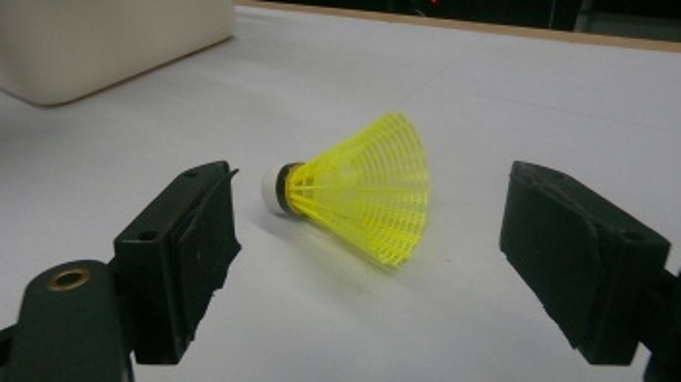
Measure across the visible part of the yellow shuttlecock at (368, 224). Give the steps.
Actual size: about 5.7 cm
Edges: (332, 149), (389, 266)
Size in pixels = sqrt((389 - 332)^2 + (266 - 149)^2) = 130 px
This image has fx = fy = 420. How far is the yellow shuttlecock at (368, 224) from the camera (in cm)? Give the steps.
Depth = focal length * actual size / size in pixels = 420 * 5.7 / 130 = 18.4 cm
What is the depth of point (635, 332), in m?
0.073
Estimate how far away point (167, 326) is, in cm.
7.0
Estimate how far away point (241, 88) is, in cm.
37.1
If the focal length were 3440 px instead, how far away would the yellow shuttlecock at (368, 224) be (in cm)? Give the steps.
Depth = focal length * actual size / size in pixels = 3440 * 5.7 / 130 = 150.8 cm
